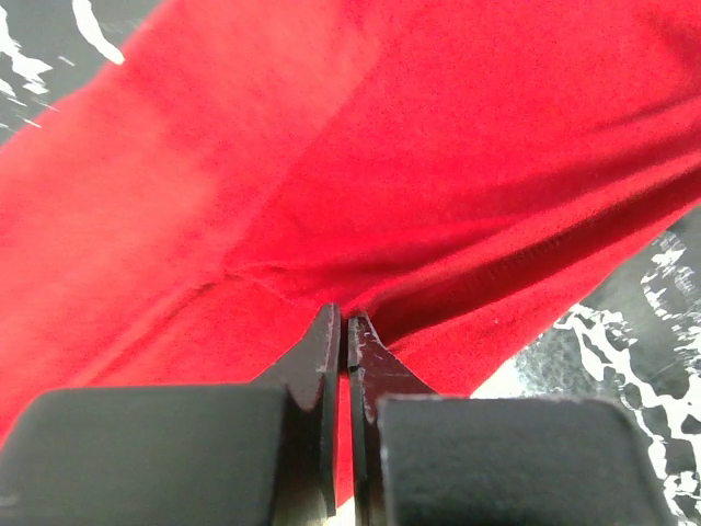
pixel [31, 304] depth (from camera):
0.195 m
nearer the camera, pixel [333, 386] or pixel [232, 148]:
Pixel [333, 386]
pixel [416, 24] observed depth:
0.190 m
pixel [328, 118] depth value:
0.193 m
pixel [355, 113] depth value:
0.192 m
